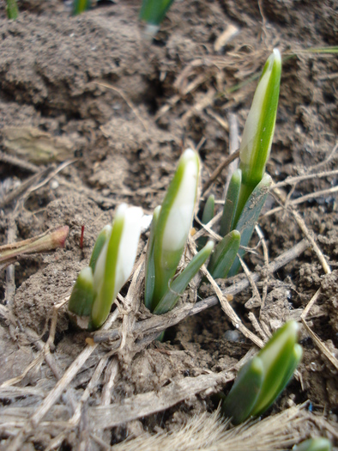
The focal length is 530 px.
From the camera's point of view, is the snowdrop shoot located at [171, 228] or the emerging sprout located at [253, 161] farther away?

emerging sprout

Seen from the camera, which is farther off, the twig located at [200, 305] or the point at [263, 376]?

twig located at [200, 305]

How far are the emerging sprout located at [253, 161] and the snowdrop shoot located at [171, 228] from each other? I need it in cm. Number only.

4.1

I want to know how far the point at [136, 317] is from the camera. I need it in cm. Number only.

16.4

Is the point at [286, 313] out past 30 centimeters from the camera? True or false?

false

